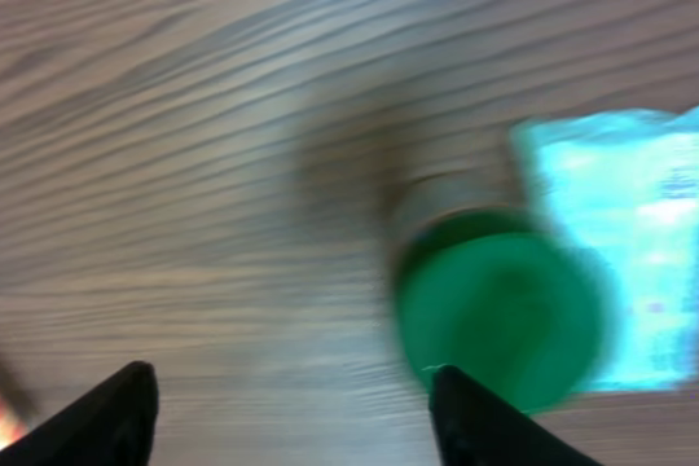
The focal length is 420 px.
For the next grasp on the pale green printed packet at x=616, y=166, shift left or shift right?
right
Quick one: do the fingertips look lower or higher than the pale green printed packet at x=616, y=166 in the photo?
lower
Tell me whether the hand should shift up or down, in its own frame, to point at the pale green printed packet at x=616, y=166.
up
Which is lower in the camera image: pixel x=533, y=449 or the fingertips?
pixel x=533, y=449
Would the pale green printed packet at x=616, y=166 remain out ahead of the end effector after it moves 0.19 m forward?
no
